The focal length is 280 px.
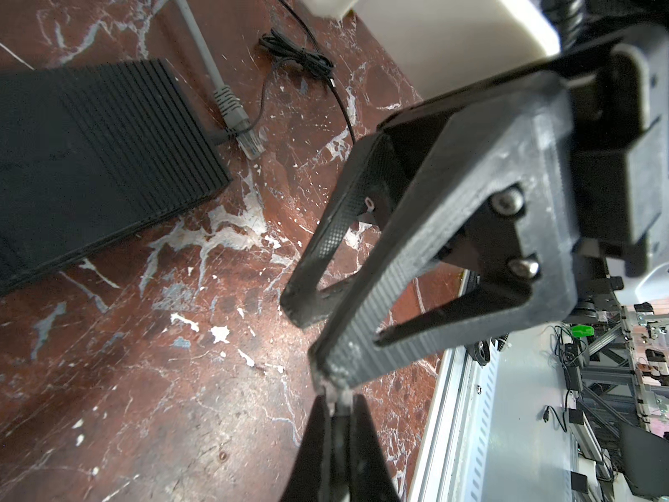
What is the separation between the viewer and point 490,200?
0.252ft

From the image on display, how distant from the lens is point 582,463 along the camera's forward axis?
2.014 ft

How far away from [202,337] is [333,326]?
0.12 meters

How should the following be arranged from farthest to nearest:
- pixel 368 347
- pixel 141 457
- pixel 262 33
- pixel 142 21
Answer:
pixel 262 33 → pixel 142 21 → pixel 141 457 → pixel 368 347

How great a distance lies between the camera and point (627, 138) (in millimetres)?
68

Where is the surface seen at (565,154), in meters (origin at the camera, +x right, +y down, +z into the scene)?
(0.061, -0.024, 0.072)

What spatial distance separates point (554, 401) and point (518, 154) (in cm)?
72.0

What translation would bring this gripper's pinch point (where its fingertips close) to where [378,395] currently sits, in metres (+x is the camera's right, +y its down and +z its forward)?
(0.036, 0.066, 0.148)

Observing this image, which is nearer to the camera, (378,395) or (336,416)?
(336,416)

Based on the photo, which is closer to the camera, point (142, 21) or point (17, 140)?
point (17, 140)

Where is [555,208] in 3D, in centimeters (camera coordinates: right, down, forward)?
(5.9, -1.1, 7.4)

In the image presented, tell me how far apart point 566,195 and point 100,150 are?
173 mm

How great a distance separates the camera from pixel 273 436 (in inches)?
6.98

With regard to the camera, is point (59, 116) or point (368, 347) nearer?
point (368, 347)

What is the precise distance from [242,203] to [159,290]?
0.07 meters

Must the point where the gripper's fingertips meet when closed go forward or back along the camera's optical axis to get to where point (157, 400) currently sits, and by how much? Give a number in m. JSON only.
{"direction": "forward", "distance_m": 0.048}

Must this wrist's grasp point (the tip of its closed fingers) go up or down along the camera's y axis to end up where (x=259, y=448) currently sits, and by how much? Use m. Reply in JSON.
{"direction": "down", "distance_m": 0.060}

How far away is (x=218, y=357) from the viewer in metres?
0.16

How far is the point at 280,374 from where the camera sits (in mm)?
188

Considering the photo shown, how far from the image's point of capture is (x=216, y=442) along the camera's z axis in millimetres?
156

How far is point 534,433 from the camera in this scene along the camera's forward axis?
18.27 inches

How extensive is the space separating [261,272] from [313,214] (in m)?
0.07

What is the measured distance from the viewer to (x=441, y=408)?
11.85 inches

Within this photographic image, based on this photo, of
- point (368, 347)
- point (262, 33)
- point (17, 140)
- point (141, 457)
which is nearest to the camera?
point (368, 347)

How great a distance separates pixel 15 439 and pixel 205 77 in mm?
196

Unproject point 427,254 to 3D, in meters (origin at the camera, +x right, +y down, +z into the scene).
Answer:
(0.024, 0.001, 0.073)

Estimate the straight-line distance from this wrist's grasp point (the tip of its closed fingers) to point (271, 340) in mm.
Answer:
103
